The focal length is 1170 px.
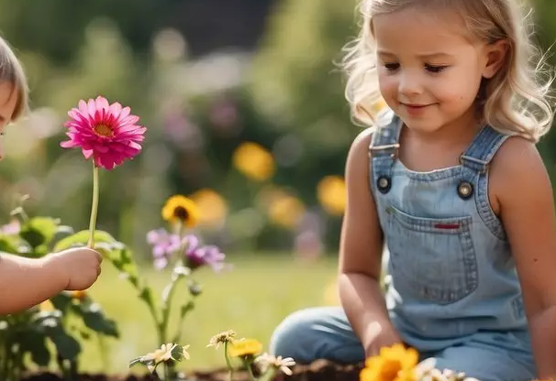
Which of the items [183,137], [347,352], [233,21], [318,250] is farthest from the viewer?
[233,21]

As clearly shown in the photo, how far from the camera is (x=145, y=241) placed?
779 centimetres

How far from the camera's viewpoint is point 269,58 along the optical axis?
10688 mm

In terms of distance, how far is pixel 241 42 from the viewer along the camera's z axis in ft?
61.4

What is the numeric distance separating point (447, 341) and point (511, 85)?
632 millimetres

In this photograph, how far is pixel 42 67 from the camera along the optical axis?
12577 mm

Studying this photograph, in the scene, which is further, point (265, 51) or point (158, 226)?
point (265, 51)

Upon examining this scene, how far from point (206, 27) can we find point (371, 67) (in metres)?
16.3

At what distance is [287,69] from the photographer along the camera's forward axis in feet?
32.1

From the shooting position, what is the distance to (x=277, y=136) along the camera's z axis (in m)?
10.2

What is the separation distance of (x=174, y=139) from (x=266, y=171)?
9.06 feet

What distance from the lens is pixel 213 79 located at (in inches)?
424

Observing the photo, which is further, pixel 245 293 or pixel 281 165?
pixel 281 165

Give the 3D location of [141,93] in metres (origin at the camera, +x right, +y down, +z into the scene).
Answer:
(-1.19, -0.84, 10.18)

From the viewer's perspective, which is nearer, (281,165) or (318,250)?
(318,250)

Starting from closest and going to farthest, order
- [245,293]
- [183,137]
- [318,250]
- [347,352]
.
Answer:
1. [347,352]
2. [245,293]
3. [318,250]
4. [183,137]

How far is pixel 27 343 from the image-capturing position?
2713 mm

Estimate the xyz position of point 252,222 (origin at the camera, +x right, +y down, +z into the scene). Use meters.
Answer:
(-0.18, 0.23, 8.40)

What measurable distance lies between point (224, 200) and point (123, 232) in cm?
277

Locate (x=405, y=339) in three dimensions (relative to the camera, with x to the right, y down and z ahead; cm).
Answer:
(32, 37, 290)

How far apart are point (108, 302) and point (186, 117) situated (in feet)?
14.1

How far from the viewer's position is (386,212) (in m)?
2.84

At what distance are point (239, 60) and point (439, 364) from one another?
10.9m
